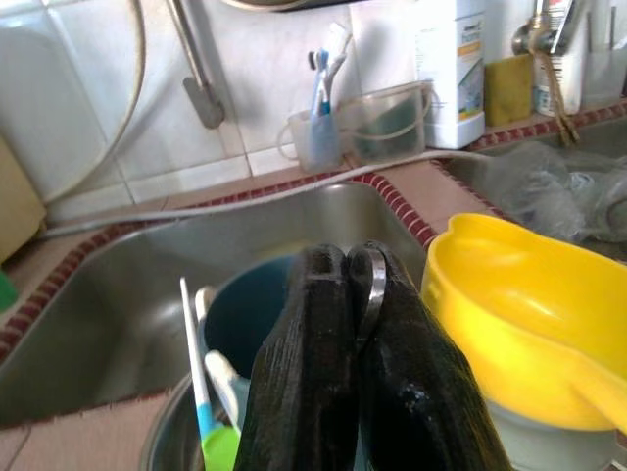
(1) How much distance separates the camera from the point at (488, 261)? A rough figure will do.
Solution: approximately 23cm
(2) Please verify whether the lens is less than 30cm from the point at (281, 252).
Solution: no
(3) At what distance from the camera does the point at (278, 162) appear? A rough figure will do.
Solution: approximately 62cm
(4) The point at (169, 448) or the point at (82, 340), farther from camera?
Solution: the point at (82, 340)
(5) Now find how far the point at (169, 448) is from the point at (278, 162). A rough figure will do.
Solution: approximately 47cm
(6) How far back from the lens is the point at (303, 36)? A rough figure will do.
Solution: approximately 54cm
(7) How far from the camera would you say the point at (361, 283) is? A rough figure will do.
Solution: approximately 8cm
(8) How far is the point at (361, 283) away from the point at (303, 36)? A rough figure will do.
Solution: approximately 54cm
